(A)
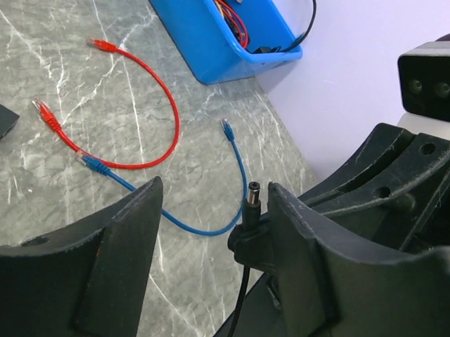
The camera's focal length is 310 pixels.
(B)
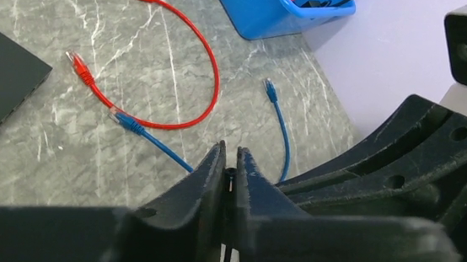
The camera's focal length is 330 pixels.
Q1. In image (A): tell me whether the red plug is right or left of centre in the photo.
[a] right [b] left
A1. [b] left

